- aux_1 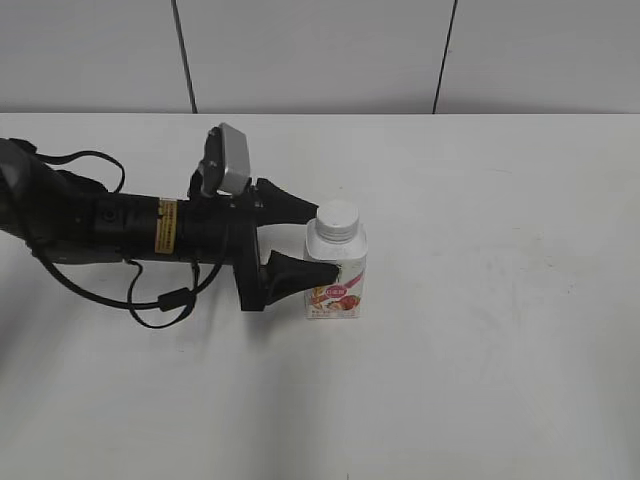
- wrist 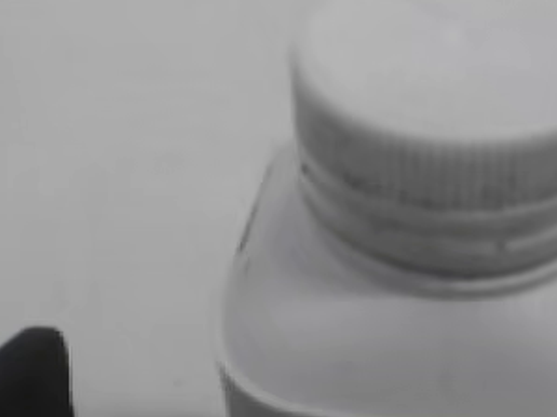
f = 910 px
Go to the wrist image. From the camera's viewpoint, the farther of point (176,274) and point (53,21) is point (53,21).
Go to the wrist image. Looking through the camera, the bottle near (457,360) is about 10.0 cm away.
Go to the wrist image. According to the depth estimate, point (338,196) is 10.3 cm from the camera.
